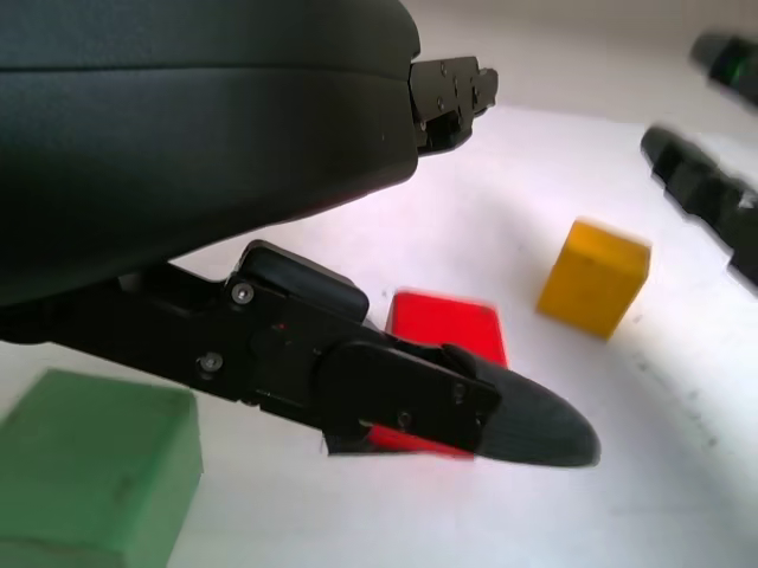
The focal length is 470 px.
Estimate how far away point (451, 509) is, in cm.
18.1
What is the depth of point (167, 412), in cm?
12.6
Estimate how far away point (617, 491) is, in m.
0.202
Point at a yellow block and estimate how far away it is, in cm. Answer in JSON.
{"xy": [598, 275], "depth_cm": 25.6}
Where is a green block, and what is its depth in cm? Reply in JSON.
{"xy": [101, 462], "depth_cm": 11.1}
